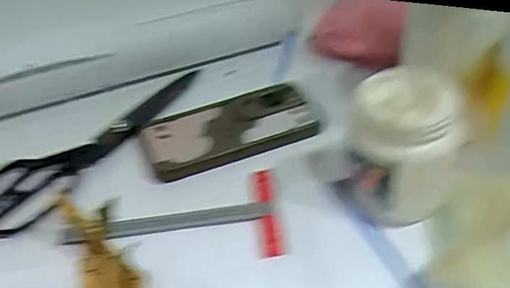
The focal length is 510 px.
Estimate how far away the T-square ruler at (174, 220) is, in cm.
39.6
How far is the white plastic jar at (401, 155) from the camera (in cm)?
37.2
